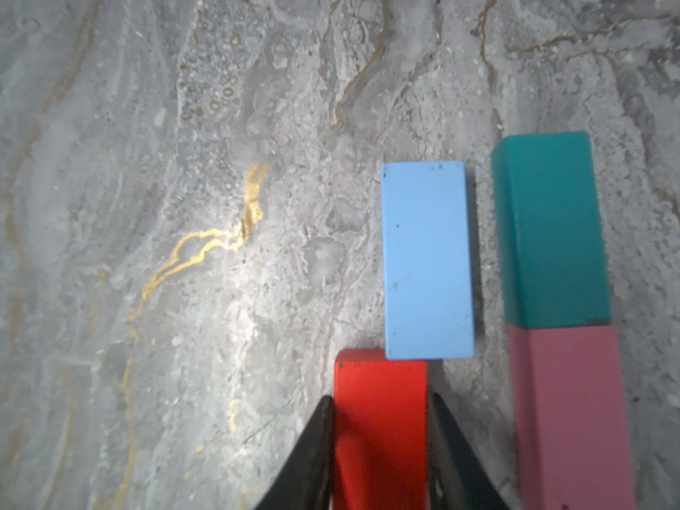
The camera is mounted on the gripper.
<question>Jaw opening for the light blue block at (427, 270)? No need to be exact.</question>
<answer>3 cm</answer>
